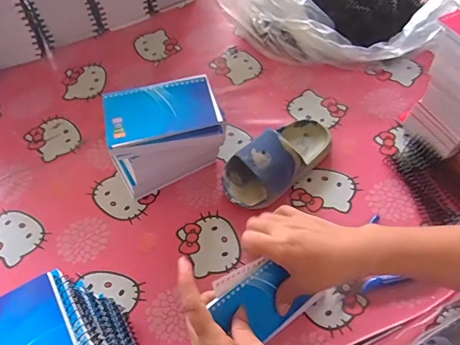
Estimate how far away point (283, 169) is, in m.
0.515
